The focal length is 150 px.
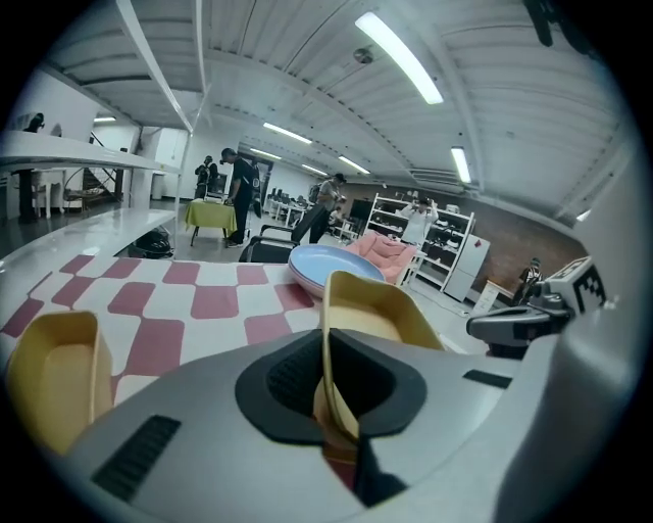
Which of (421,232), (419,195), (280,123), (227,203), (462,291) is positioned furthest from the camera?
(419,195)

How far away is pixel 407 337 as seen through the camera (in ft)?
0.484

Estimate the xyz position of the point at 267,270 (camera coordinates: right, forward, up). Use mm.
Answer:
(-139, 363, -34)

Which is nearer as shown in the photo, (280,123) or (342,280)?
(342,280)

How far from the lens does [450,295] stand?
295.9 centimetres

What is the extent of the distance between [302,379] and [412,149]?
428.0 centimetres

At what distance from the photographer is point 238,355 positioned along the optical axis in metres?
0.067

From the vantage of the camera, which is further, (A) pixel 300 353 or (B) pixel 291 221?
(B) pixel 291 221

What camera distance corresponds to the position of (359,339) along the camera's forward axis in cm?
8.9

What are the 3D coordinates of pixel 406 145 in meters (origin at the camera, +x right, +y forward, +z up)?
(1.862, 2.789, 2.516)

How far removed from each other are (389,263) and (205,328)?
5.296ft

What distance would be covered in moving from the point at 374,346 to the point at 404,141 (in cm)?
401.7

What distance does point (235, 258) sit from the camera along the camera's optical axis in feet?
6.362

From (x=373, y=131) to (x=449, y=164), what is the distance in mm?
1945

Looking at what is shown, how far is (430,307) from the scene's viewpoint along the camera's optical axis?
223.0 centimetres

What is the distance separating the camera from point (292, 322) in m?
0.228

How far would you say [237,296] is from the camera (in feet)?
0.787

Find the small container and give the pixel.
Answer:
[54,377]
